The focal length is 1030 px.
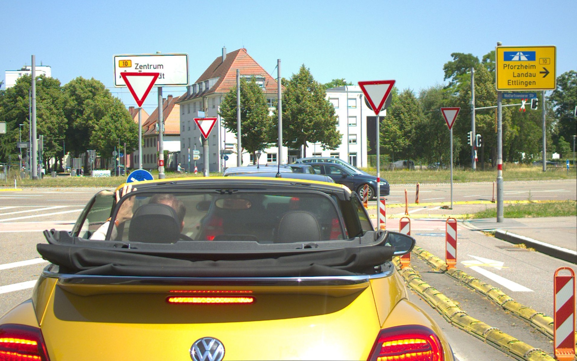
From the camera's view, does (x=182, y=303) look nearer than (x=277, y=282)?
Yes

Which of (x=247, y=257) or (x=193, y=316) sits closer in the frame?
(x=193, y=316)

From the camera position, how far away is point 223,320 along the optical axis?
3453 millimetres

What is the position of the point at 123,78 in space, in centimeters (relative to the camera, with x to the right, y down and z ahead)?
(-397, -237, 2499)

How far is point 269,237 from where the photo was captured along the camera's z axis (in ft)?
15.1

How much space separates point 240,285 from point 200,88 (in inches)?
874

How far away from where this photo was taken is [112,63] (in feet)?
83.1

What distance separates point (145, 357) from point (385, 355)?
80 centimetres

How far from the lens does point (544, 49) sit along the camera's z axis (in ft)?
83.8

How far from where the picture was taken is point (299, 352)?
11.1ft

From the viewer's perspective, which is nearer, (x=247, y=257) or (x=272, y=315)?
(x=272, y=315)

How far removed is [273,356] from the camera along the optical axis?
3.40m

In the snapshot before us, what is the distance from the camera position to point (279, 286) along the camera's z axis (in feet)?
11.8

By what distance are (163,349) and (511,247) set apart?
1662 cm

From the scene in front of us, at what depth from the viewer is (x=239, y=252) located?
4.63 m

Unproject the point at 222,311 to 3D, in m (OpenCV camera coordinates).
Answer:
(-0.22, 0.45, 3.46)

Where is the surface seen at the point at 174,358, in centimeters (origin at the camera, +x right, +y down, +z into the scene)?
(-36, 58, 333)

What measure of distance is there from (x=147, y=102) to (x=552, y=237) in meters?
8.56

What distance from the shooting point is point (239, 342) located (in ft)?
11.1

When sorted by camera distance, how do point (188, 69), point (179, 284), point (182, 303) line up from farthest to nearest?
point (188, 69) → point (179, 284) → point (182, 303)

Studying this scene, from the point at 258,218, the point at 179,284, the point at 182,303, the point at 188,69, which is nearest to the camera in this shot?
the point at 182,303

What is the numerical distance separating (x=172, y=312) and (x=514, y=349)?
17.8ft

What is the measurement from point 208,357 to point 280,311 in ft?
1.00
